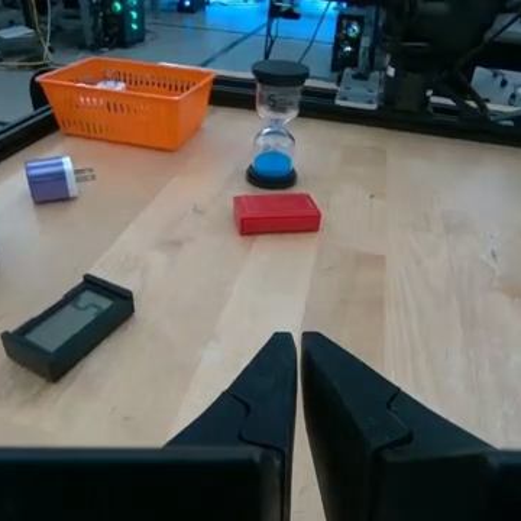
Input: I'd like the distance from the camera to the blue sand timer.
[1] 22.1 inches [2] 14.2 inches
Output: 2
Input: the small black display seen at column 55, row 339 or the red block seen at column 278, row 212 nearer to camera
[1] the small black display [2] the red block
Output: 1
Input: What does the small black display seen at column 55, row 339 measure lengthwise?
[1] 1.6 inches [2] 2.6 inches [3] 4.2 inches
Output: 2
